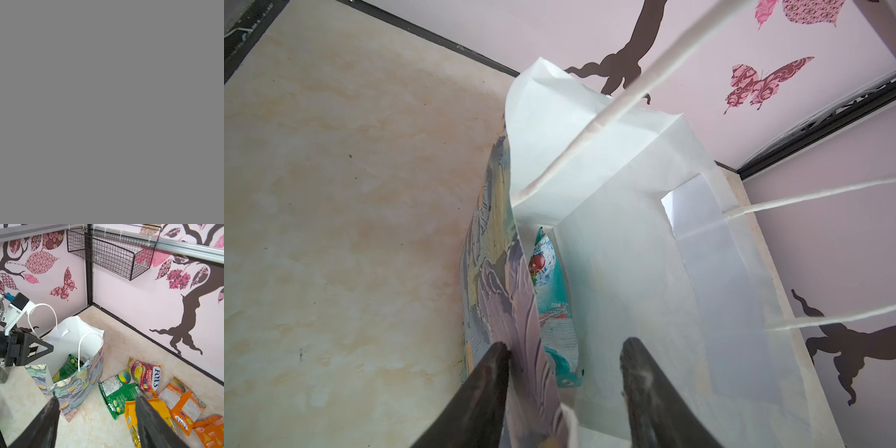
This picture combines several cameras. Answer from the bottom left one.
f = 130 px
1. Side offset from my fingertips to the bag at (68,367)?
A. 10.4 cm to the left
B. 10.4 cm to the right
A
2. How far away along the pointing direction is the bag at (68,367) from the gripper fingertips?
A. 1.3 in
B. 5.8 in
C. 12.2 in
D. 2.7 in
C
